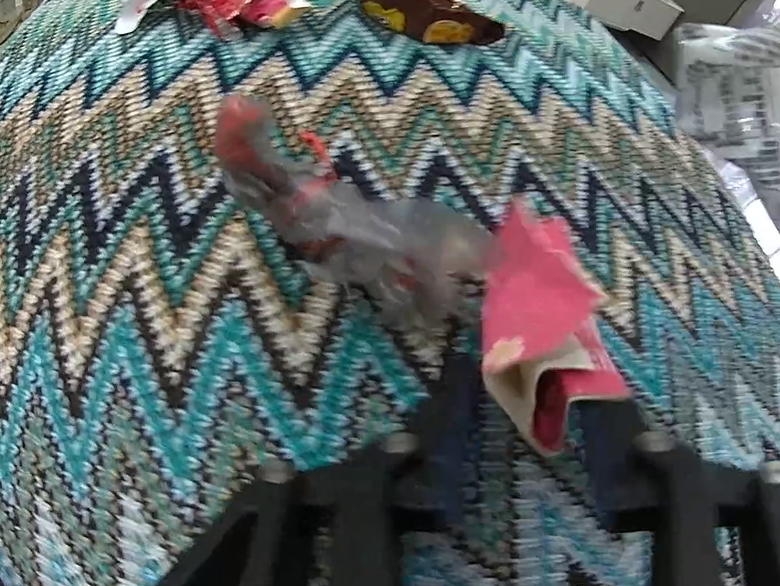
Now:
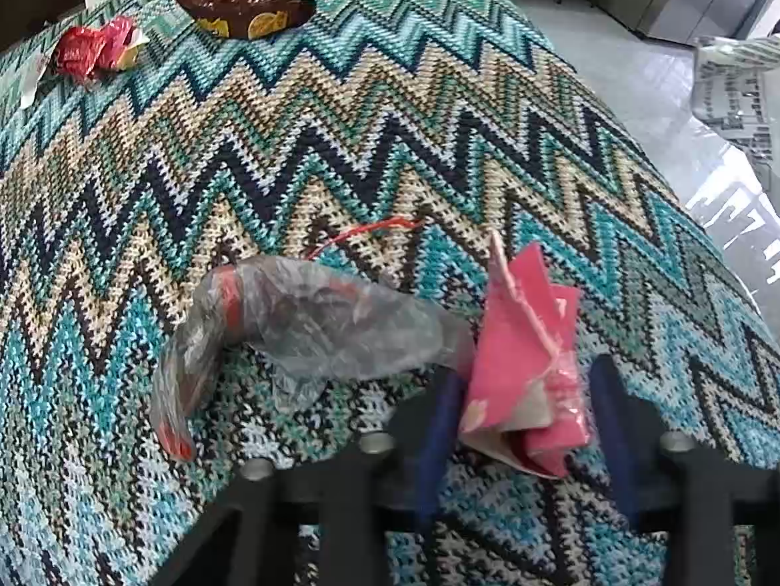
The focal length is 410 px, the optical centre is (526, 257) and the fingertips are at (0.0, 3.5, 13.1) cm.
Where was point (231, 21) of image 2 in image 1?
[408, 15]
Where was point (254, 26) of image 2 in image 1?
[434, 30]
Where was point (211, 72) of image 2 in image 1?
[391, 66]
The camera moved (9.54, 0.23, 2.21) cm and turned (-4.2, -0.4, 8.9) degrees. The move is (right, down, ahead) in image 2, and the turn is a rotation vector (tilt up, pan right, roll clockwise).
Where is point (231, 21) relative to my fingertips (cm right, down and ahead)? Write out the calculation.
Same point in image 1: (408, 15)
Lens distortion: too large to triangulate
Depth ≈ 17.6 cm
Right of the camera ≈ -18.7 cm
Down from the camera ≈ -15.0 cm
Offset = (right, down, depth) - fingertips = (-18.7, -15.0, 17.6) - (0.0, 3.5, 13.1) = (-18.7, -18.5, 4.5) cm
Would the fingertips close on that exact spot? no
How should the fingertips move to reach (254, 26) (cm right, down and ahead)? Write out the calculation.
Same point in image 1: (434, 30)
Lens distortion: too large to triangulate
Depth ≈ 18.5 cm
Right of the camera ≈ -17.2 cm
Down from the camera ≈ -14.6 cm
Offset = (right, down, depth) - fingertips = (-17.2, -14.6, 18.5) - (0.0, 3.5, 13.1) = (-17.2, -18.1, 5.4) cm
Would the fingertips close on that exact spot? no
